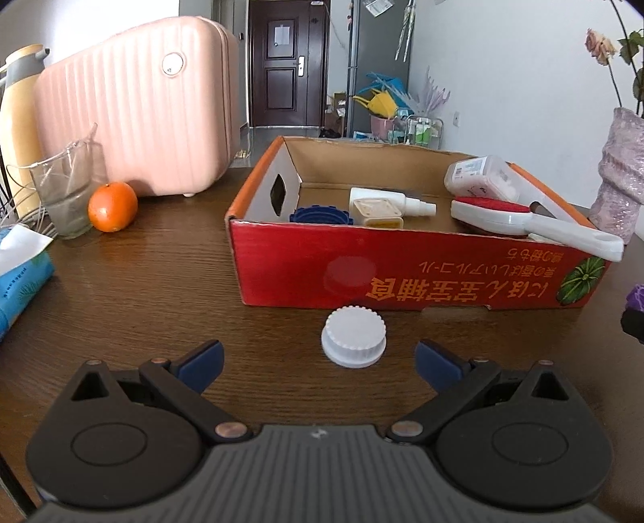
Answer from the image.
Q: teleop here, will the white cap at pixel (354, 340) fit between the pads at 7 cm open?
A: Yes
Q: Estimate, in the real 3D scene, the distance from the white cap at pixel (354, 340) to the pink case at pixel (168, 128). Answer in a sentence.
A: It's about 30.6 cm.
Q: Which object has the greater depth, the pink case at pixel (168, 128) or the box at pixel (432, 262)? Answer in a sentence.
A: The pink case is more distant.
